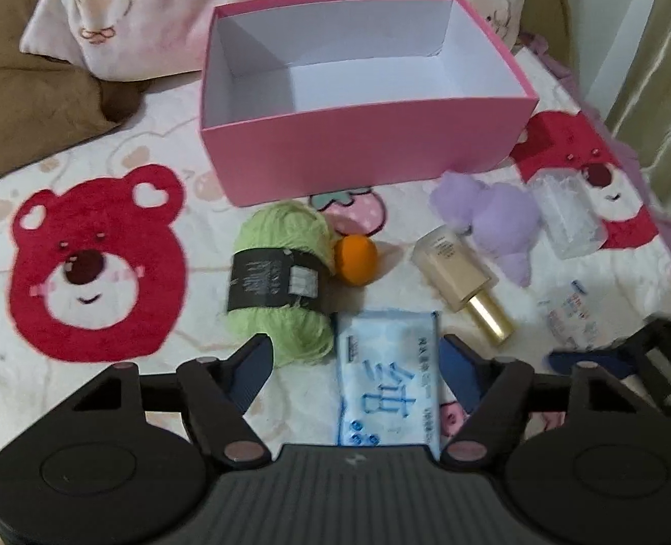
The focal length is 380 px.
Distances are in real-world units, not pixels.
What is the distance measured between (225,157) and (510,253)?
0.255 metres

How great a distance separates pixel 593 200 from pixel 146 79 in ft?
1.816

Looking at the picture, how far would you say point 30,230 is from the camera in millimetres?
335

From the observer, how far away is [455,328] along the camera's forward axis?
30.2 centimetres

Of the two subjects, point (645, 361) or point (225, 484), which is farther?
point (645, 361)

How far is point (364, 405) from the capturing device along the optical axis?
25.9 centimetres

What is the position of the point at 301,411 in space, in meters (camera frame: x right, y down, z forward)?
(-0.026, 0.105, 0.273)

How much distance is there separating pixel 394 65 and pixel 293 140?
0.242m

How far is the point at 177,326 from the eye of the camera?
30.1 cm

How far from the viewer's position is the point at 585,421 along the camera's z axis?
0.202 ft

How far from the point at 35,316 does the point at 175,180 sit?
0.208 metres

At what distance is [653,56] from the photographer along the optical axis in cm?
43.4

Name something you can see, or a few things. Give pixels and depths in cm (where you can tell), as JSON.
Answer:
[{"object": "brown cushion", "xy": [3, 71]}, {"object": "open pink box", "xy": [350, 142], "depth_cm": 29.9}, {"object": "blue tissue pack", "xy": [388, 381], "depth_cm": 27.2}, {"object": "small sachet", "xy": [571, 318], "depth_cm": 28.5}, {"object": "purple plush", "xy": [495, 216], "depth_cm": 31.4}, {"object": "orange sponge", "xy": [357, 259], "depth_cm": 29.5}]

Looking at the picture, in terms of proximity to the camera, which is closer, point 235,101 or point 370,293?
point 370,293

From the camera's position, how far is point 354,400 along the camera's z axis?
26.1 cm

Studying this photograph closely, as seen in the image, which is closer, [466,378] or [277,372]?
[466,378]

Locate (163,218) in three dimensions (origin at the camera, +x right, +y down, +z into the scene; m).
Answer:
(-0.170, -0.052, 0.347)

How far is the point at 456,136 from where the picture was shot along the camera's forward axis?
312mm
